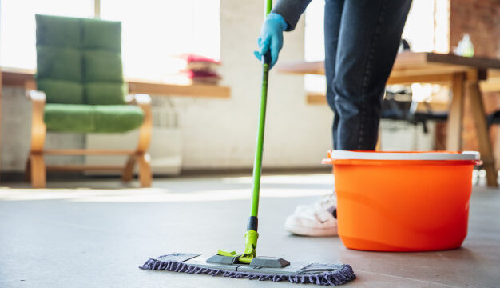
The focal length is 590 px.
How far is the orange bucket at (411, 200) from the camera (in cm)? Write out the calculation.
Edge pixels: (323, 161), (479, 162)
Actual size ≈ 37.1 cm
Size in pixels = √((479 − 323)² + (162 − 161)²) = 156 px
Depth = focal length × actual size / size in pixels = 590 × 37.1 / 156 = 140.3 cm
